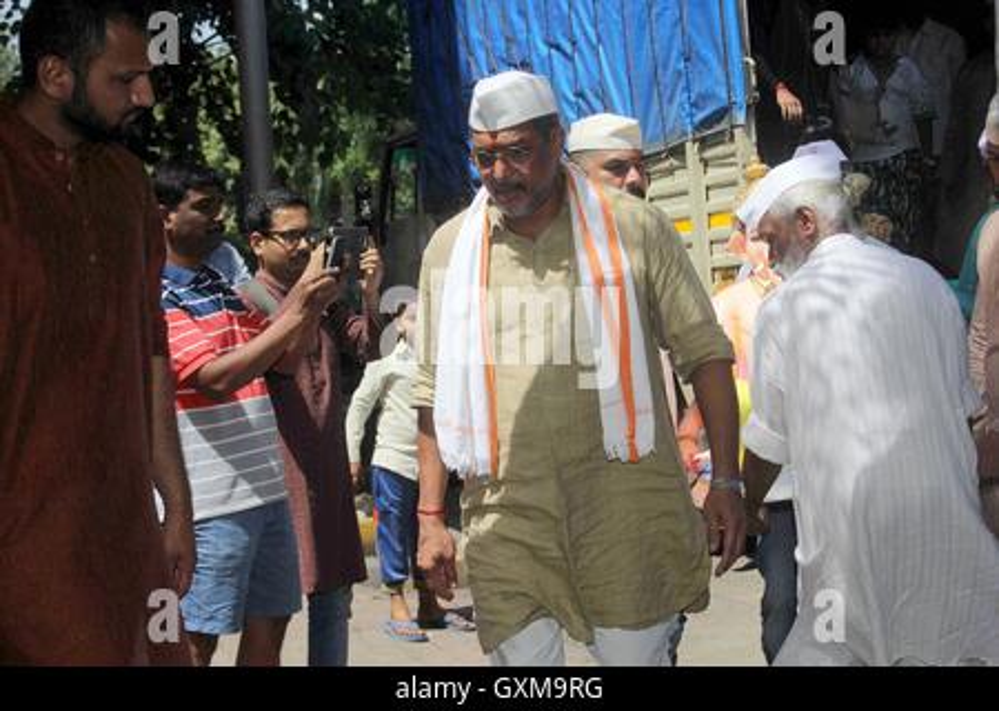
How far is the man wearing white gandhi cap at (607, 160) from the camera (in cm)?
636.3
